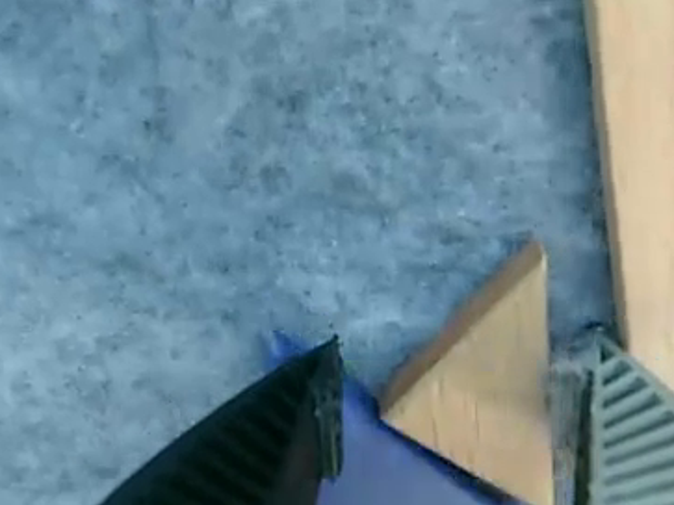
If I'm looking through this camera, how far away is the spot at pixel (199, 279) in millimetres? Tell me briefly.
Estimated at 112 millimetres.
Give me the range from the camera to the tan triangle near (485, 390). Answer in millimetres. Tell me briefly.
It's roughly 109 millimetres from the lens.
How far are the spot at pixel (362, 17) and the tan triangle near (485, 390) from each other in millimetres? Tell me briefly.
Roughly 50 millimetres in a straight line.
